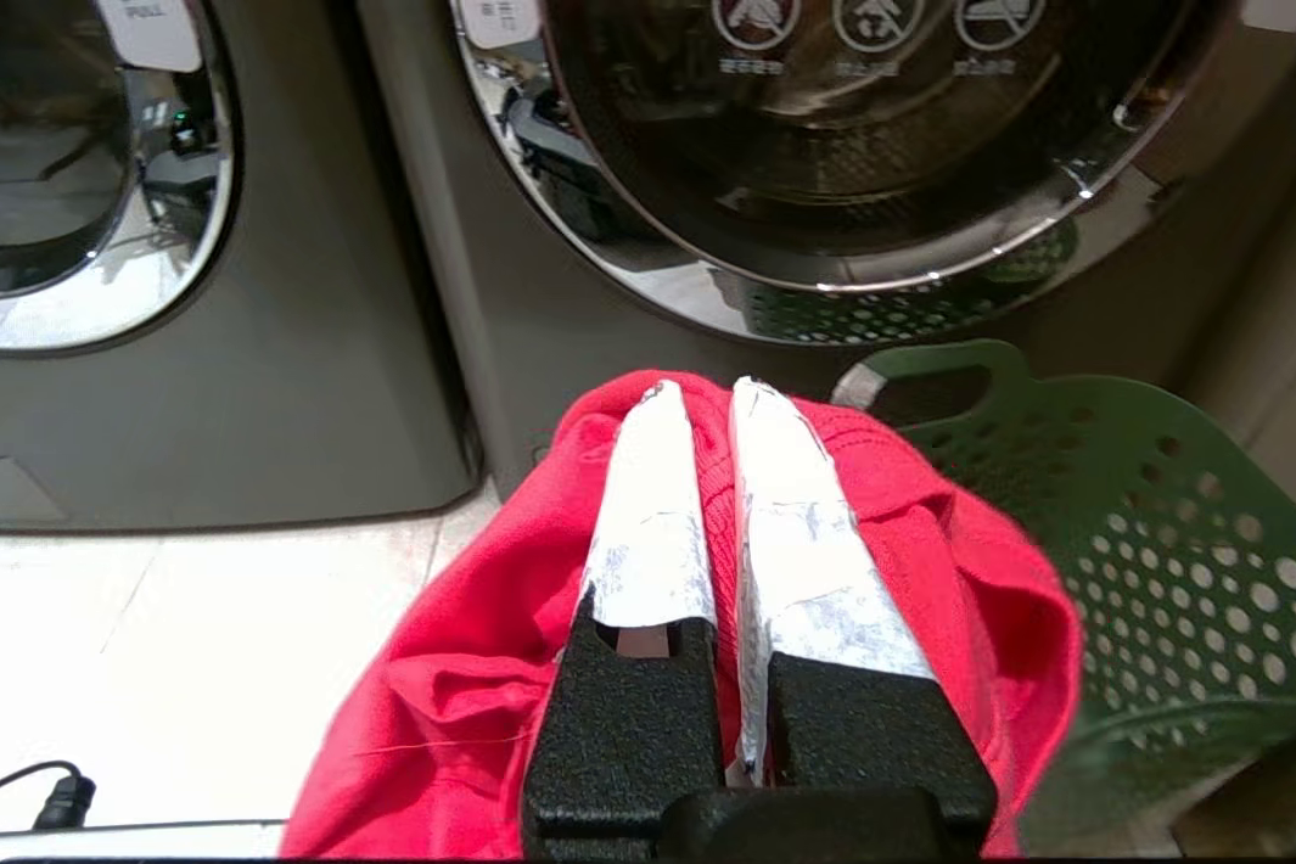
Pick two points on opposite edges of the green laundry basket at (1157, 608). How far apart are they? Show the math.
True size ≈ 29.6 cm
Endpoints: (1059, 378), (1225, 767)
Size in pixels = √((1225 − 1059)² + (767 − 378)²) = 423 px
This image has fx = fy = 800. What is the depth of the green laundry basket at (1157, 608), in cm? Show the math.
Distance from the camera = focal length × true size ÷ size in pixels = 800 × 29.6 ÷ 423 = 56.0 cm
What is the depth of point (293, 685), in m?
0.801
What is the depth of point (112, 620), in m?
0.860
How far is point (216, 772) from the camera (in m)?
0.743
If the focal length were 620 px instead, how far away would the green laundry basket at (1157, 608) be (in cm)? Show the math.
Distance from the camera = focal length × true size ÷ size in pixels = 620 × 29.6 ÷ 423 = 43.4 cm
